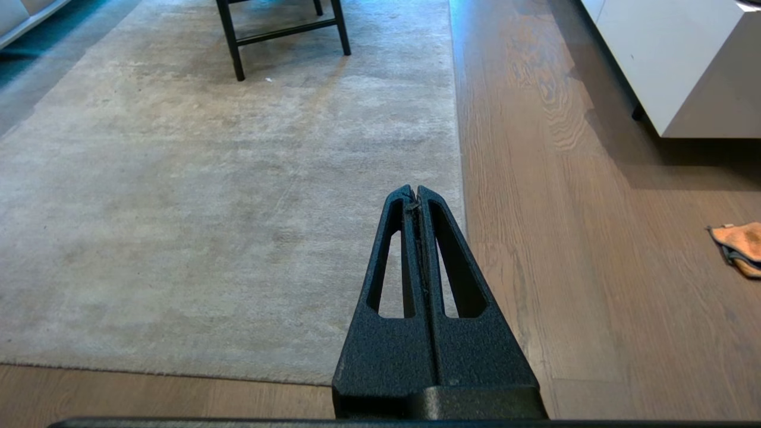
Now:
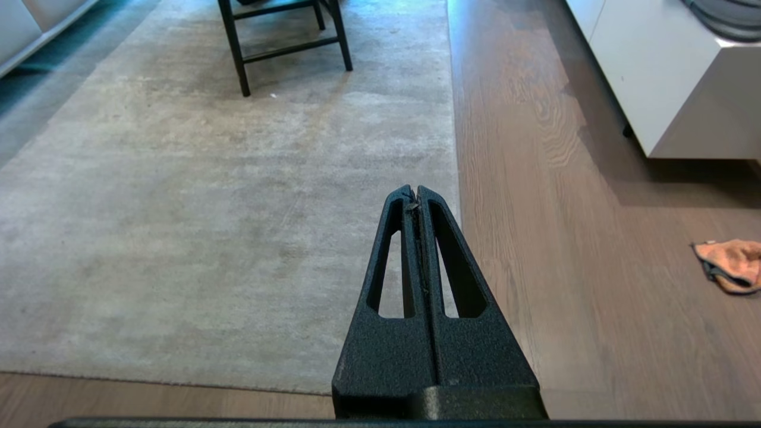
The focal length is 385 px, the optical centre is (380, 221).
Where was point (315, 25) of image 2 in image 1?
[312, 10]
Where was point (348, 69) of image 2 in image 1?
[346, 53]
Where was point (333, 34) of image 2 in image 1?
[330, 17]
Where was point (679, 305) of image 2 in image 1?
[696, 290]
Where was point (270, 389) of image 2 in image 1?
[261, 379]
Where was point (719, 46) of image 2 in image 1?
[742, 11]
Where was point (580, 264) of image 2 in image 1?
[590, 249]
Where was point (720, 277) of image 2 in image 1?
[740, 261]
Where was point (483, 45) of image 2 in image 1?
[485, 30]
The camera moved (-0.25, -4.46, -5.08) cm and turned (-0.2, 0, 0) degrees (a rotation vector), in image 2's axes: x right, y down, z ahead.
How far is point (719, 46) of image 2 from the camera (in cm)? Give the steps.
Same point in image 1: (742, 11)
Lens distortion: small
Without the rotation = (742, 11) rotated by (0.2, 0, 0) degrees = (743, 9)
Shift in y = 9 - 46 = -37 px
Pixels from centre = 9 - 221 = -212 px
Depth = (focal length × move down - pixels from centre × move ahead) / shift = (385 × (-4.46) - (-212) × (-5.08)) / (-37) = (-1717.1 - 1076.96) / (-37) = -2794.06 / (-37) = 75.5 cm
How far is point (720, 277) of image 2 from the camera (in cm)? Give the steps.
Same point in image 1: (740, 261)
Lens distortion: small
Without the rotation = (740, 261) rotated by (0.2, 0, 0) degrees = (740, 260)
Shift in x = 740 - 720 = 20 px
Pixels from centre = 740 - 380 = 360 px
Depth = (focal length × move right - pixels from centre × move ahead) / shift = (385 × (-0.25) - 360 × (-5.08)) / 20 = (-96.25 - (-1828.8)) / 20 = 1732.55 / 20 = 86.6 cm
